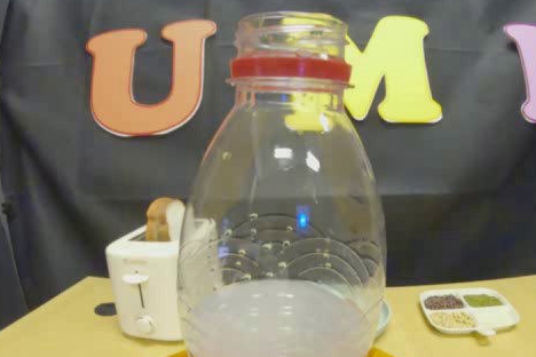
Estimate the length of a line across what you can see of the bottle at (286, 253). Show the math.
Real span ~ 5.4 cm
Edges: (180, 253), (384, 253)
Span in the image = 384 - 180 = 204 px
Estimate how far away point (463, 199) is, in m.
0.722
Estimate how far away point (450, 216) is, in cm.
73.6
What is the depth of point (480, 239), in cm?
73.7
